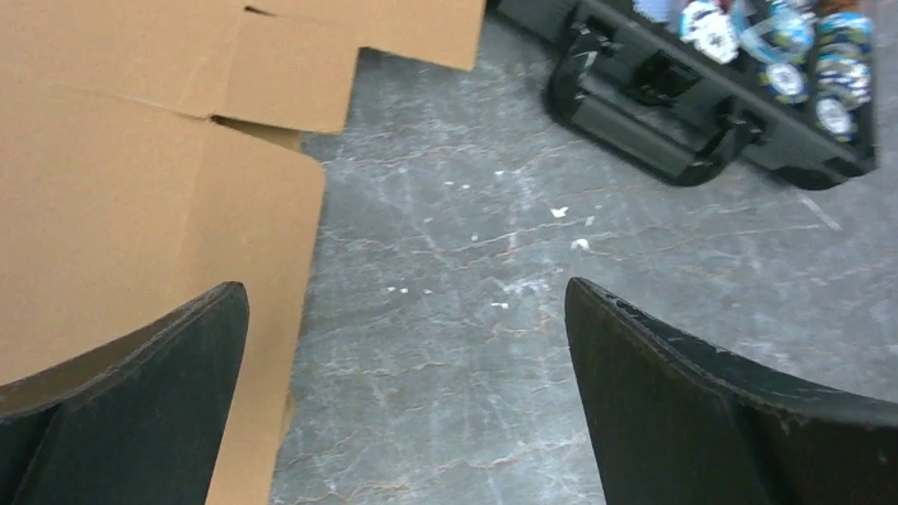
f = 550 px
Which gripper side, left or right, should face away from the poker chip at (834, 115) for a sideways push, as the camera sees it?
left

Which side border of the image, right or left, has more space between it and the case at (683, 111)?
left

